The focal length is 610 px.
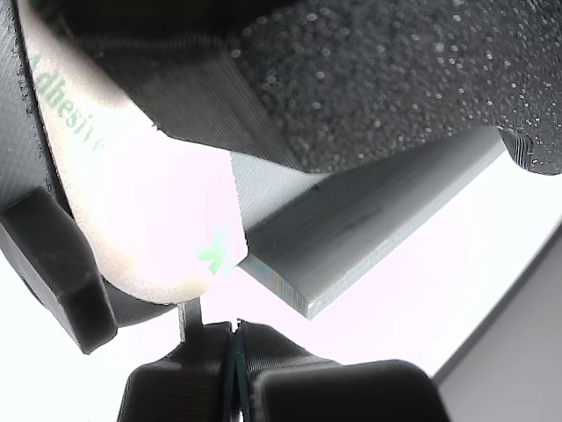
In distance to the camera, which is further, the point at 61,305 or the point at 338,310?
the point at 338,310

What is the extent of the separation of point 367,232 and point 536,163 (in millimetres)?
50

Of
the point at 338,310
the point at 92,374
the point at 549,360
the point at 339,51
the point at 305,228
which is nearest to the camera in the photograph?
the point at 339,51

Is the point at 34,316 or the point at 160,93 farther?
the point at 34,316

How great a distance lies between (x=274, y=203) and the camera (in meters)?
0.130

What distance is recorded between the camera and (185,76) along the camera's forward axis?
0.190 ft

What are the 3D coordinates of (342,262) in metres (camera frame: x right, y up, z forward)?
(0.010, -0.008, 0.124)

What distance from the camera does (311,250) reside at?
0.125 meters

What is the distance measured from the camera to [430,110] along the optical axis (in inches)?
2.60

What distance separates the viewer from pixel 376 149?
0.235ft

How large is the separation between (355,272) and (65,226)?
68 millimetres

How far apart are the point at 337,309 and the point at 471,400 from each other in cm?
43.7

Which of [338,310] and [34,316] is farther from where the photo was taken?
[338,310]

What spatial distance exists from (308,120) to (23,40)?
0.125 ft

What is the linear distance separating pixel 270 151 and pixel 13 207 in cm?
3.9

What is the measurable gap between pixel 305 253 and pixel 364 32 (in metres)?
0.076

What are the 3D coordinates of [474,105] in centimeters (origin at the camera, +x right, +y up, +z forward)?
(2.2, 1.4, 6.7)

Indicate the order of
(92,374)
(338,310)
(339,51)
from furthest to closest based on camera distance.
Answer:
(338,310) > (92,374) > (339,51)

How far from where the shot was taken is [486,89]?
64 millimetres

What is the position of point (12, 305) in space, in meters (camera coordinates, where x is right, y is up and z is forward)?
(-0.077, -0.022, 0.150)

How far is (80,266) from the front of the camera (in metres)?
0.070

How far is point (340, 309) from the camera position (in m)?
0.319

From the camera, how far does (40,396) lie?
0.577 ft
